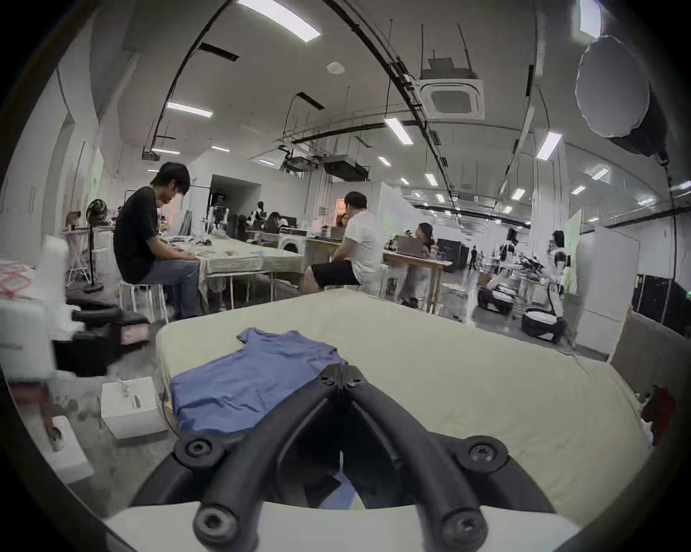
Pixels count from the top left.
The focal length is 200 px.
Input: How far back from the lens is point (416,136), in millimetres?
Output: 5443 millimetres
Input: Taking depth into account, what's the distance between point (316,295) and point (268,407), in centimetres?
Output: 86 centimetres
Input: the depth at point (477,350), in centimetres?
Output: 72 centimetres
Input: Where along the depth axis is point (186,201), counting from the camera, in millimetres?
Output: 4986 millimetres
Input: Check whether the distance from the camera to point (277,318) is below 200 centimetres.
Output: yes
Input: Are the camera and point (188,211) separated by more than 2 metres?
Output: yes
